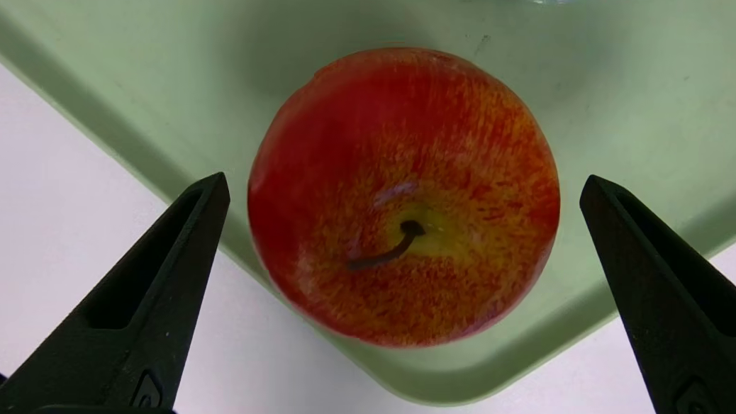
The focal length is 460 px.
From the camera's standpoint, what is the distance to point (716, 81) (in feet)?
0.494

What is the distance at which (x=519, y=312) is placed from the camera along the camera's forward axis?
18.7 centimetres

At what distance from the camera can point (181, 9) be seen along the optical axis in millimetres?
148

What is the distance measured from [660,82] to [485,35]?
2.37 inches

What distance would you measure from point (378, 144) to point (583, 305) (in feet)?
0.437

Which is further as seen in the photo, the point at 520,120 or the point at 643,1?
the point at 643,1

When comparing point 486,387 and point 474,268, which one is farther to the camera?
point 486,387

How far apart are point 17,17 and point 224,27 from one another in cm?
7.0

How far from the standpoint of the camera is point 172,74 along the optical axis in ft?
0.512

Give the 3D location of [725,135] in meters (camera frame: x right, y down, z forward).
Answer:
(0.122, -0.024, 0.157)

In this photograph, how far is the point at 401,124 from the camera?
91 millimetres

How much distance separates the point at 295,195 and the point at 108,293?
0.127 ft

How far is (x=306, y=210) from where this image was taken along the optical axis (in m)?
0.096

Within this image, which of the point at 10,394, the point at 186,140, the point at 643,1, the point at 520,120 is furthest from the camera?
the point at 186,140

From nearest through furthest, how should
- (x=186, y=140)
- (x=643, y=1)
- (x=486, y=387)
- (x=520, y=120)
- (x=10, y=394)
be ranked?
1. (x=10, y=394)
2. (x=520, y=120)
3. (x=643, y=1)
4. (x=186, y=140)
5. (x=486, y=387)

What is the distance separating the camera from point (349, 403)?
0.693ft

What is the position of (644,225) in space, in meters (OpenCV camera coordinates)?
(0.058, 0.004, 0.097)

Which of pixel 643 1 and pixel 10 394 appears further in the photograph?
pixel 643 1

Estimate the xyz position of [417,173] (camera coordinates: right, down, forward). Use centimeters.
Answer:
(1.0, -0.7, 9.4)

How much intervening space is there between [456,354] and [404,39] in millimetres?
129

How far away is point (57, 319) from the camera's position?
20.0 centimetres

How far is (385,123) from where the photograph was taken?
91 millimetres

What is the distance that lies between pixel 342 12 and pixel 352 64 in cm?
5.3
